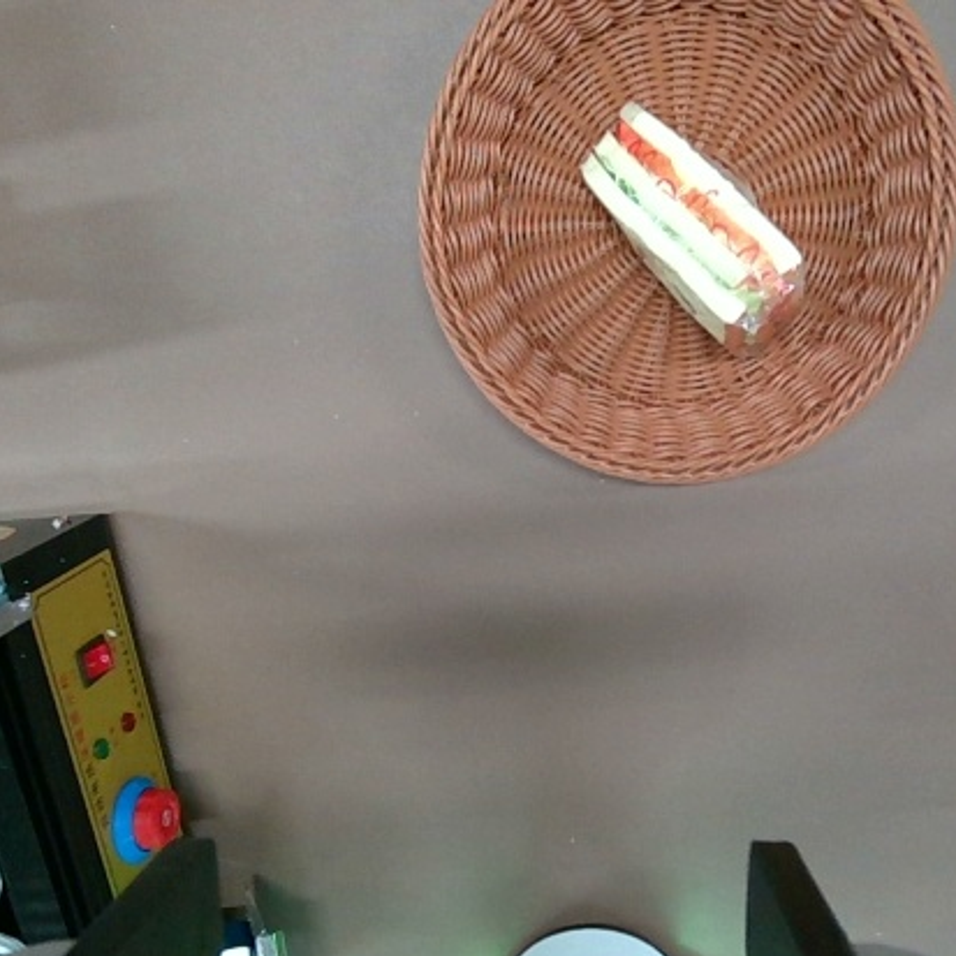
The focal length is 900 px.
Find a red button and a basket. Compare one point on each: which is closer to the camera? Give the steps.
Red button: at (158, 811), depth ≈ 61.6 cm
Basket: at (820, 98), depth ≈ 50.2 cm
Compare the depths: 50.2 < 61.6
Closer: basket
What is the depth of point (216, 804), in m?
0.689
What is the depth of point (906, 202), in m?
0.495
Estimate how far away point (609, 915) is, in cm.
70.4
